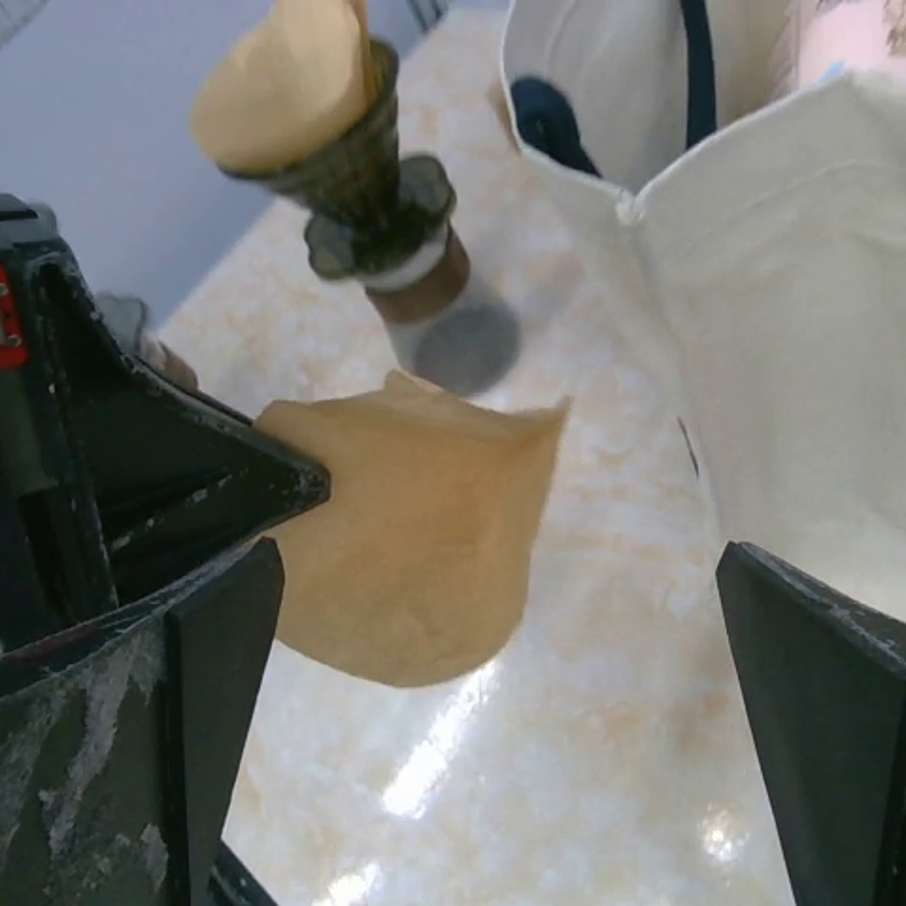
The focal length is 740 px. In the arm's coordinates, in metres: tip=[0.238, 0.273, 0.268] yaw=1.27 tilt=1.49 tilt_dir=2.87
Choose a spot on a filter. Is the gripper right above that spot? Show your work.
Filter: at (416, 529)
Where the gripper would land: (686, 794)
Gap right in the image ≈ -0.049 m
Gap up in the image ≈ 0.047 m
Image right, in the arm's axes = (cos(yaw), sin(yaw)) = (cos(1.27), sin(1.27)) = (0.296, 0.955)
Image up, in the arm's axes = (-sin(yaw), cos(yaw)) = (-0.955, 0.296)
Move = gap right × image right + gap up × image up = -0.049 × (0.296, 0.955) + 0.047 × (-0.955, 0.296) = (-0.059, -0.033) m
Target = tip + move = (0.238, 0.273) + (-0.059, -0.033) = (0.179, 0.240) m
Distance to move = √((-0.059)² + (-0.033)²) = 0.068 m
Lined up (within 0.02 m)? 0.068 ≥ 0.02, so no
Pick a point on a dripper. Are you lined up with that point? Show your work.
Dripper: at (359, 161)
Where the gripper would land: (686, 794)
Gap right in the image ≈ -0.093 m
Gap up in the image ≈ 0.253 m
Image right, in the arm's axes = (cos(yaw), sin(yaw)) = (cos(1.27), sin(1.27)) = (0.296, 0.955)
Image up, in the arm's axes = (-sin(yaw), cos(yaw)) = (-0.955, 0.296)
Move = gap right × image right + gap up × image up = -0.093 × (0.296, 0.955) + 0.253 × (-0.955, 0.296) = (-0.269, -0.014) m
Target = tip + move = (0.238, 0.273) + (-0.269, -0.014) = (-0.031, 0.259) m
Distance to move = √((-0.269)² + (-0.014)²) = 0.269 m
Lined up (within 0.02 m)? 0.269 ≥ 0.02, so no
